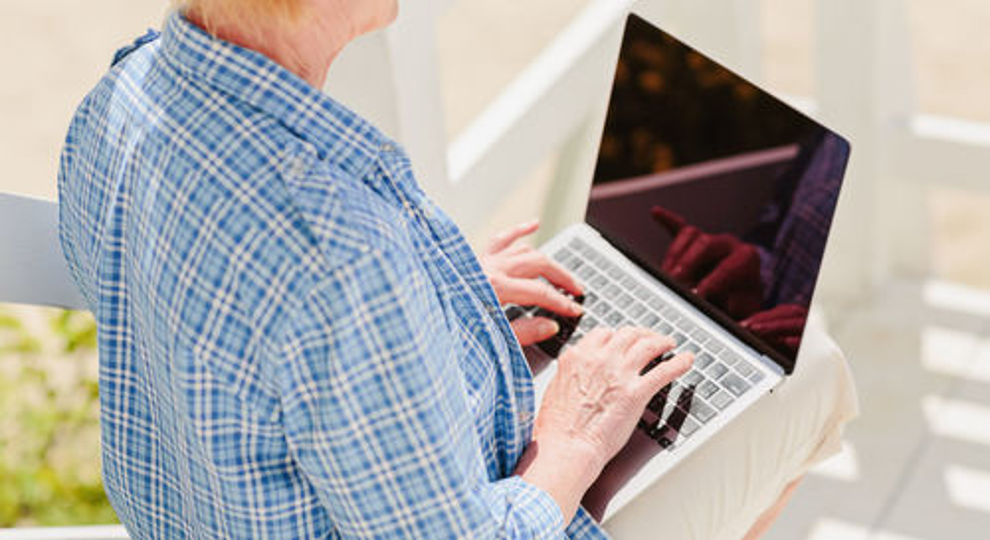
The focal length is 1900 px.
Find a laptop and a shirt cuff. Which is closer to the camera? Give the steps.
Laptop: at (693, 246), depth ≈ 153.5 cm
Shirt cuff: at (533, 509), depth ≈ 128.0 cm
Compare the depths: 128.0 < 153.5
Closer to the camera: shirt cuff
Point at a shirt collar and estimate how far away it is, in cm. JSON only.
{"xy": [274, 93], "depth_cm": 115.8}
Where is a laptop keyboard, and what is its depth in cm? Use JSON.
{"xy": [664, 319], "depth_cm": 151.8}
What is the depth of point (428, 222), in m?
1.251
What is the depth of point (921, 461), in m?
2.004
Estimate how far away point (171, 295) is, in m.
1.163
